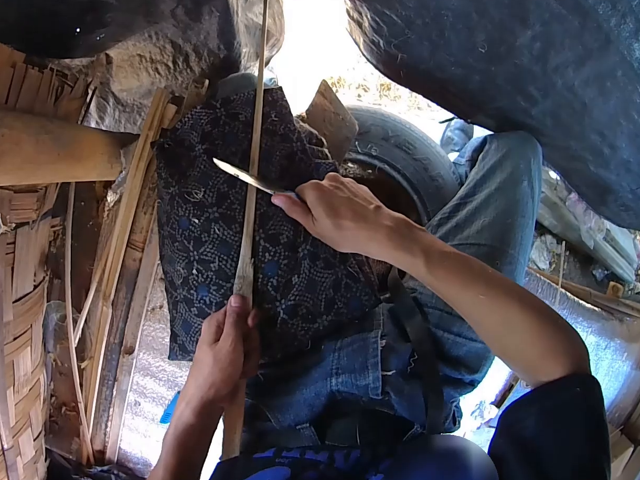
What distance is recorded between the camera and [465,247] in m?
0.40

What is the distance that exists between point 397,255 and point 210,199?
212mm

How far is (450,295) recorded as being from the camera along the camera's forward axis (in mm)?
287

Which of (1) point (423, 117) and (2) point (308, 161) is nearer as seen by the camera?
(2) point (308, 161)

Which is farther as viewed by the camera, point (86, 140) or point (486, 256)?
point (486, 256)

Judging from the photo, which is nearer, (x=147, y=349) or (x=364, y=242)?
(x=364, y=242)

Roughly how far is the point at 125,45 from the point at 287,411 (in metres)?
0.67

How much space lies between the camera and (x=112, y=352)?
1.579ft

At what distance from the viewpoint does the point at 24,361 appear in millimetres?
344

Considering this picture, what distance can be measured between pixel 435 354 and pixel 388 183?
505 millimetres

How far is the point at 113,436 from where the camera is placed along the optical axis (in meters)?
0.51

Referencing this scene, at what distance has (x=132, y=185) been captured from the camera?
1.413ft

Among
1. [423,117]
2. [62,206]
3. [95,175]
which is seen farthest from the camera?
[423,117]

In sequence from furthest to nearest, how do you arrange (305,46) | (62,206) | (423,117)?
(423,117) → (305,46) → (62,206)

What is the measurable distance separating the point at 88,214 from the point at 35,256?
156 mm

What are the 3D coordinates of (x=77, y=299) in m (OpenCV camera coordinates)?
(-0.459, 0.130, 0.488)

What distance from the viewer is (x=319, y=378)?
30.8cm

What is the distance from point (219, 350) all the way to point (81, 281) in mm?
414

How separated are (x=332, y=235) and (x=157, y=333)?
0.37 metres

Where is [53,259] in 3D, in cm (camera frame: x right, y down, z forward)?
(-53.3, 5.5, 49.0)

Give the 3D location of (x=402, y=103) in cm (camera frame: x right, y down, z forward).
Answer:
(29.3, -43.9, 98.2)

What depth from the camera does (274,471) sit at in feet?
0.74

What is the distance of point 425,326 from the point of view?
366mm
